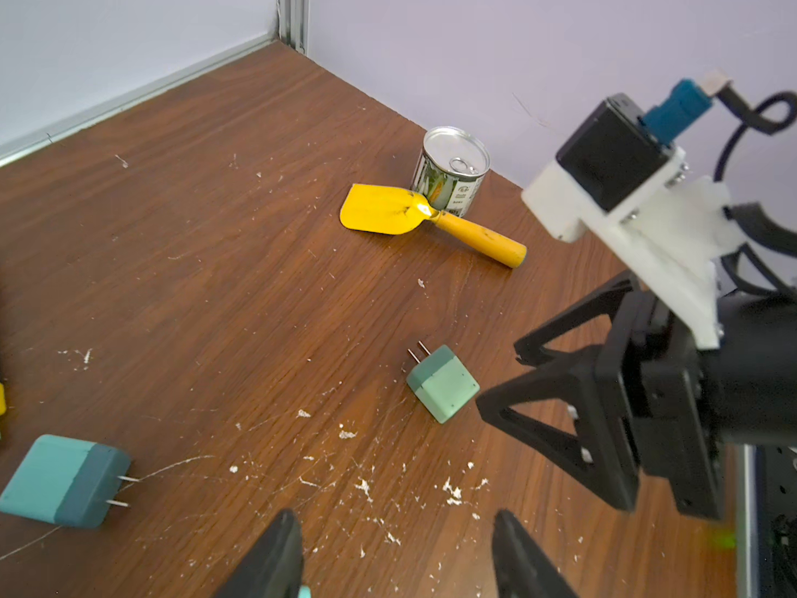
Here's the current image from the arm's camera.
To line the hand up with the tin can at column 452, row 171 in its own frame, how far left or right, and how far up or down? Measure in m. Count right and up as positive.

0.063, 0.036

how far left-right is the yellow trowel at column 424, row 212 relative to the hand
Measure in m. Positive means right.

0.036

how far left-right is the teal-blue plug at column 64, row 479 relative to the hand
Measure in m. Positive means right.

-0.184

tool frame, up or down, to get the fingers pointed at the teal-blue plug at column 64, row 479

down

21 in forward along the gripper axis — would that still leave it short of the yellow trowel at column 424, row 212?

No.

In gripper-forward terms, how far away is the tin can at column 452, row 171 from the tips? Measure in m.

0.324

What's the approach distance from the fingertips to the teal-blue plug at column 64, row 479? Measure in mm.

82

